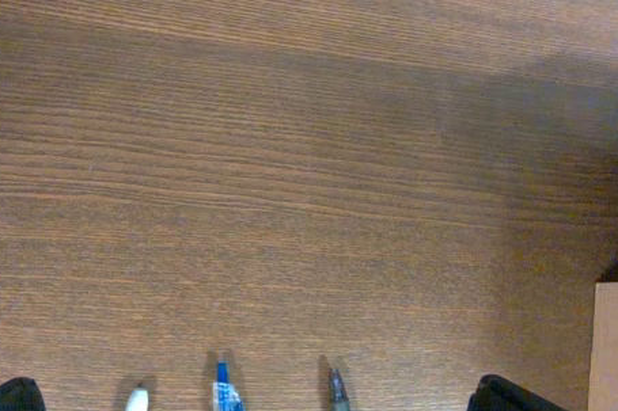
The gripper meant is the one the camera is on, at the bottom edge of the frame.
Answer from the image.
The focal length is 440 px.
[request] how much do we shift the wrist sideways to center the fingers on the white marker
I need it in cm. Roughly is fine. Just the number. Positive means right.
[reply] -7
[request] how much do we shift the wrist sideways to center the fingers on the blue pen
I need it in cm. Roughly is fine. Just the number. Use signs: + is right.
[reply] -2
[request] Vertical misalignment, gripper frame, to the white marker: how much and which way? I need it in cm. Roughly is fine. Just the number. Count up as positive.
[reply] -10
